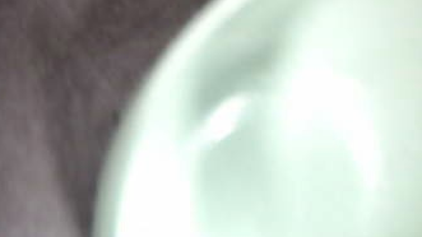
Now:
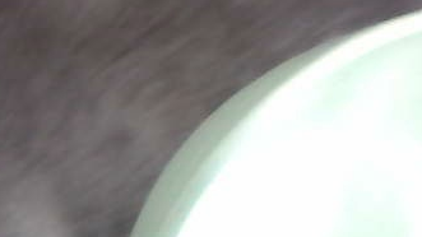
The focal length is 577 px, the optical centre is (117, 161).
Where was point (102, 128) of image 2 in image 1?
[96, 111]
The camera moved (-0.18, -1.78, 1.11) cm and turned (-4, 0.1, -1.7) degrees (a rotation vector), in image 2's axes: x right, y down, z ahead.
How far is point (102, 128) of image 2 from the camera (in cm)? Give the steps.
Match in image 1: (96, 111)
Lens distortion: small
Without the rotation = (96, 111) rotated by (4, -0.1, 1.7) degrees = (97, 69)
Disparity in y = 69 - 128 = -59 px
Pixels from centre = 69 - 161 = -92 px
Depth = (focal length * move down - pixels from centre * move ahead) / disparity = (577 * (-1.78) - (-92) * 1.11) / (-59) = (-1027.06 - (-102.12)) / (-59) = -924.94 / (-59) = 15.7 cm
